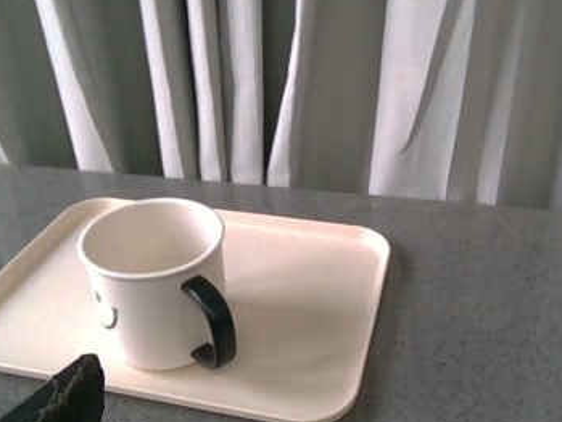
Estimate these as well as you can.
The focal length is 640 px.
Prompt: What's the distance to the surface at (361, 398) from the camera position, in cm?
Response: 40.6

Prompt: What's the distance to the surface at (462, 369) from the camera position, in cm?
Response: 42.4

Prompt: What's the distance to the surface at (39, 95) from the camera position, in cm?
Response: 70.3

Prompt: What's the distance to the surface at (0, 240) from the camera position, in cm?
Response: 58.9

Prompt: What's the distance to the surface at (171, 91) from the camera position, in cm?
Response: 62.6

